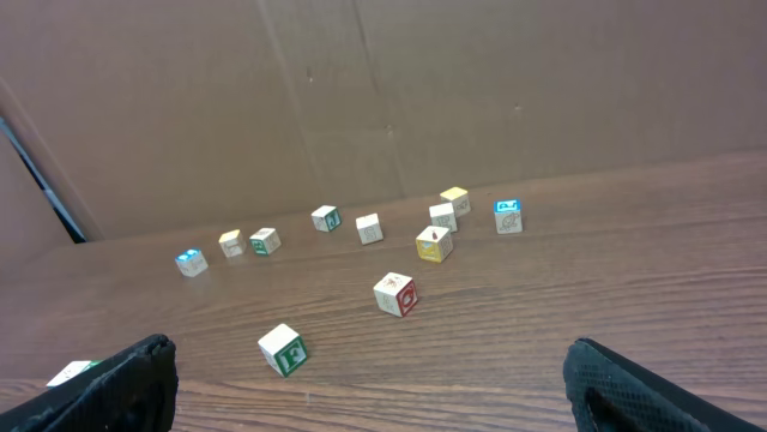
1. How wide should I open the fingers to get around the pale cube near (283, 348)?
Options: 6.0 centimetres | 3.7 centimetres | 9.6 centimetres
3.7 centimetres
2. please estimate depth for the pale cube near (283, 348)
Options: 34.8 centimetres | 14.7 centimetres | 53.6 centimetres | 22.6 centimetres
34.8 centimetres
